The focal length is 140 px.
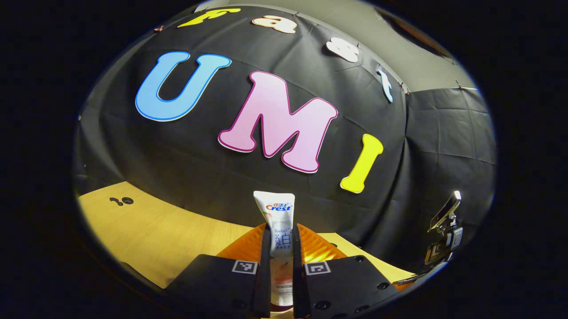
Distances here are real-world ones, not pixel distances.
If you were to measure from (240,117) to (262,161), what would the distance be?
0.584 ft

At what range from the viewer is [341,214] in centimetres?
63.7

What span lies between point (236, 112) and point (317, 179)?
1.308ft

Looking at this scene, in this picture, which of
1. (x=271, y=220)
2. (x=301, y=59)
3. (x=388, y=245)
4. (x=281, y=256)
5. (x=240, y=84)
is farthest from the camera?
(x=388, y=245)

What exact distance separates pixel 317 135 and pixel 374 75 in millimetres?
602

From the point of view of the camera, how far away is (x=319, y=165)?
20.95 inches

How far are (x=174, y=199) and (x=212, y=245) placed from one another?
10.02 inches

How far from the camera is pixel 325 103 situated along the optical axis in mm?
486

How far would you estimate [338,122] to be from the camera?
1.712 ft

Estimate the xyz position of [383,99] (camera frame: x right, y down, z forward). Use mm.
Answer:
(551, -405, 575)

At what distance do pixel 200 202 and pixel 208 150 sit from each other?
0.712ft

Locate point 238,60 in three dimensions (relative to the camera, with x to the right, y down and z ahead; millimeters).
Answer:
(-159, -409, 353)

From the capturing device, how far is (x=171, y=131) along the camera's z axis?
336 millimetres

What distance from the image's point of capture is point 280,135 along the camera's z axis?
1.500 ft

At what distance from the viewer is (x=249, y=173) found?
45.9cm

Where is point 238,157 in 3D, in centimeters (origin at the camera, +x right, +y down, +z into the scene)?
(-14.6, -2.3, 43.4)

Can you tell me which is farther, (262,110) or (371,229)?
(371,229)

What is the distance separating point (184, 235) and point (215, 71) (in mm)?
590

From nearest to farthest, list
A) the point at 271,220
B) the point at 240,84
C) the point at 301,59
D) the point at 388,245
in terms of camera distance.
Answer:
the point at 271,220, the point at 240,84, the point at 301,59, the point at 388,245

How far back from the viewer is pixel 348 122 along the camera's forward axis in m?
0.54

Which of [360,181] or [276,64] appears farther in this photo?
[360,181]

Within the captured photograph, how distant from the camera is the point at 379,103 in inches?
22.43

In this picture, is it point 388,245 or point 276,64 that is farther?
point 388,245
